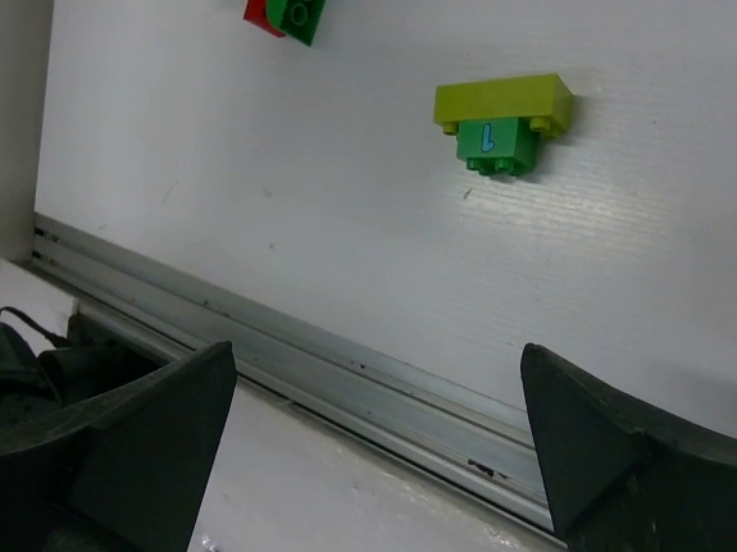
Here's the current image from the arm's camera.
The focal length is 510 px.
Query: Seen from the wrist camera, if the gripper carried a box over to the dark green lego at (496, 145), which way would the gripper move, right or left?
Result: Right.
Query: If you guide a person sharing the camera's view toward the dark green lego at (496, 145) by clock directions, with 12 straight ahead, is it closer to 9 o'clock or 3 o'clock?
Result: 3 o'clock.
